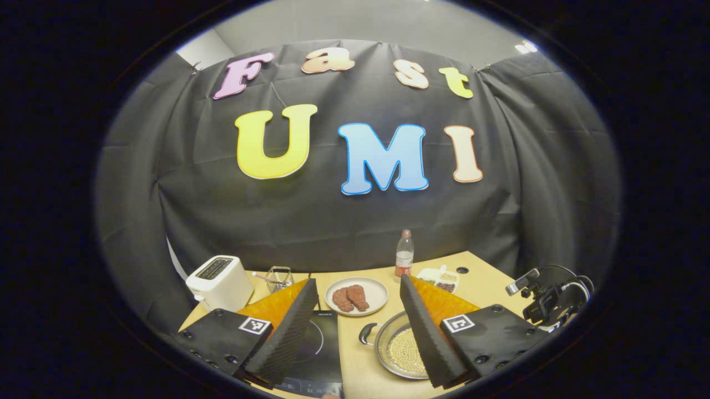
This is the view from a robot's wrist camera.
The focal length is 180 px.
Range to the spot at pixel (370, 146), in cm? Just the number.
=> 61.9
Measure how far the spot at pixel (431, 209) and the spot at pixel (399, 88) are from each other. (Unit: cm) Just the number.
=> 62.5
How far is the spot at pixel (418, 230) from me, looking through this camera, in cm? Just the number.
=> 69.4
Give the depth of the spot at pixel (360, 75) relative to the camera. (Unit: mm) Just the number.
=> 596
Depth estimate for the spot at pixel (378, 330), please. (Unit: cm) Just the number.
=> 35.4
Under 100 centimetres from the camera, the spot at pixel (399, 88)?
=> yes
